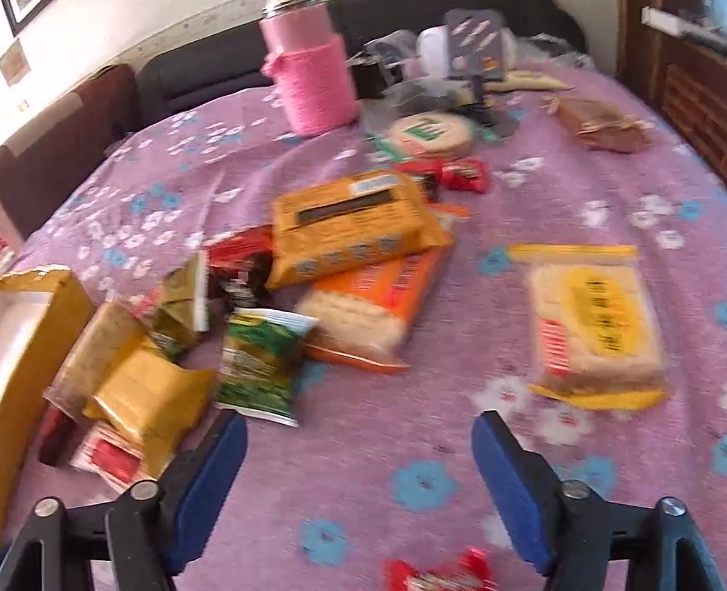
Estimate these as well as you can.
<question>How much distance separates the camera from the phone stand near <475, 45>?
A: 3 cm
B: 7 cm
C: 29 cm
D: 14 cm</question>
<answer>C</answer>
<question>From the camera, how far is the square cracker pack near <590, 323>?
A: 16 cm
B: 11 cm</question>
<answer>A</answer>
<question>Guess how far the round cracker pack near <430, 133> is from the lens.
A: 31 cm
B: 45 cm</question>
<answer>A</answer>
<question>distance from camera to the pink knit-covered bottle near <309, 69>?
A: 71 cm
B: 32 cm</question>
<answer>B</answer>
